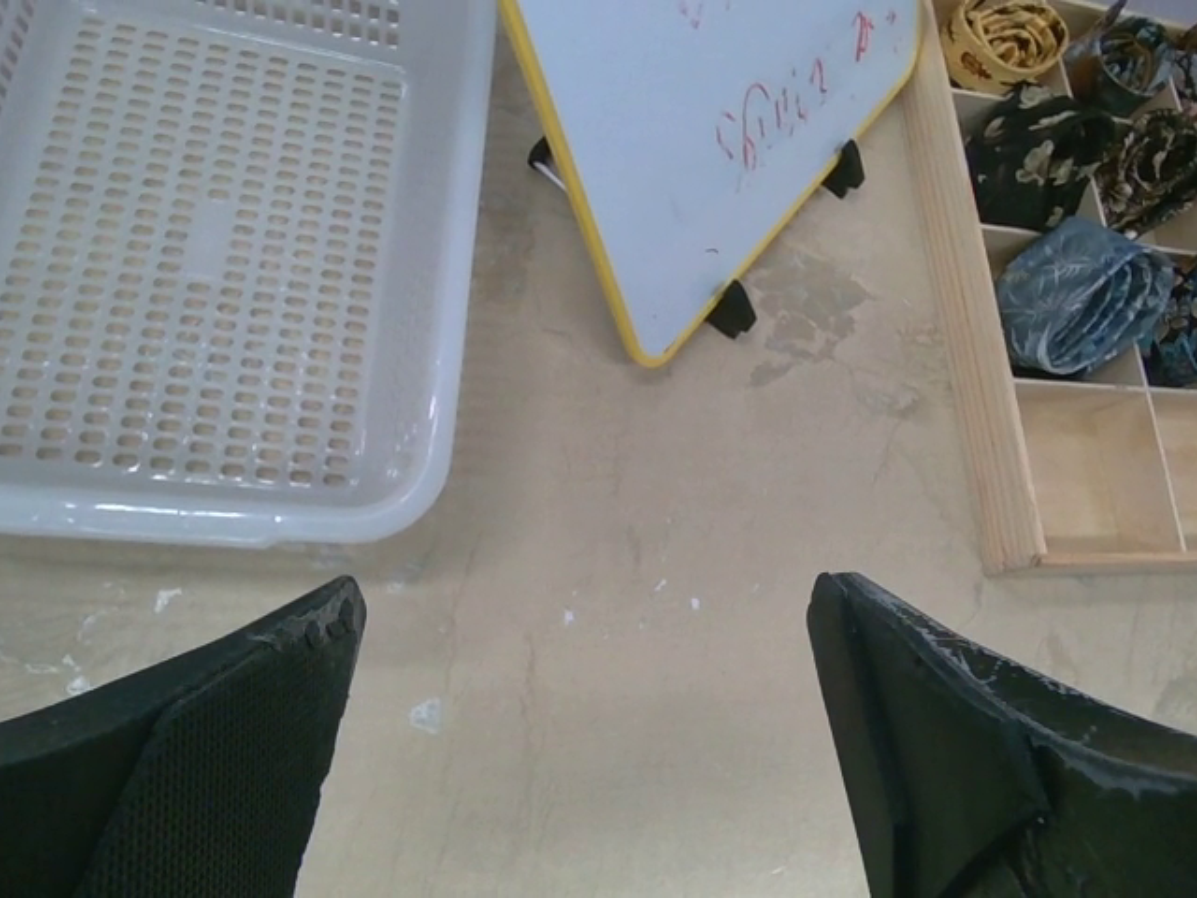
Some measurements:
Do you know how wide the fabric near (1085, 285) is? In centimeters, please. Round it. Use a full sentence.
Answer: Side to side, the width of the fabric near (1085, 285) is about 10 cm.
The wooden tray near (1136, 476) is how far from the fabric near (1085, 285)? In centimeters, please. Round it. Use a full sentence.
Answer: The segment joining the fabric near (1085, 285) and the wooden tray near (1136, 476) has a length of 14 cm.
How far into the scene is the wooden tray, counting from the camera? In centimeters, please. Round it. Use a full sentence.
Answer: The wooden tray has a depth from the camera of 52 cm.
